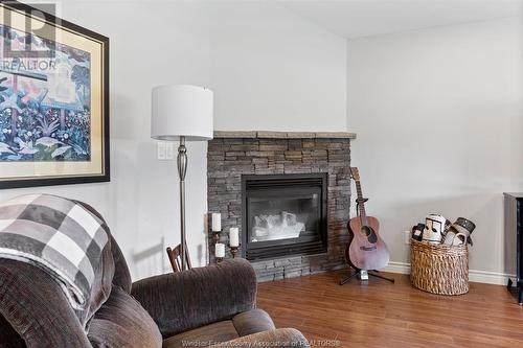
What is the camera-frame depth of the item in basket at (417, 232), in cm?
300.2
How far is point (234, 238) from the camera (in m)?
2.578
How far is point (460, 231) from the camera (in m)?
2.828
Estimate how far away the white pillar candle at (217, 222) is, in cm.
255.3
